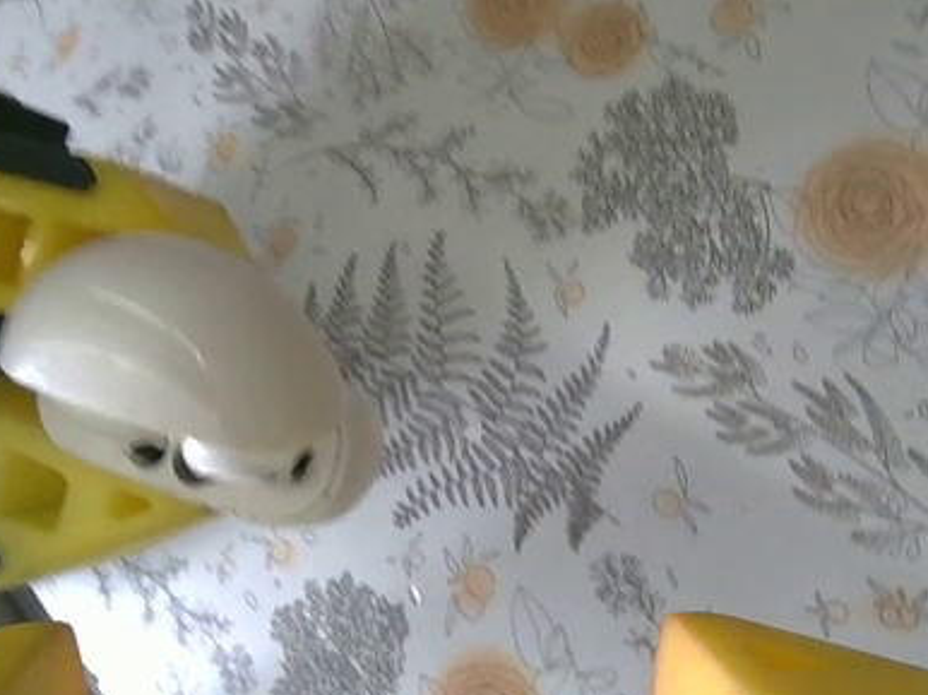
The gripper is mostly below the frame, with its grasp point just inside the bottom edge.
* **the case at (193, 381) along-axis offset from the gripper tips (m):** 0.03
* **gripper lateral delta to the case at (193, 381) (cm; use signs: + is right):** -2
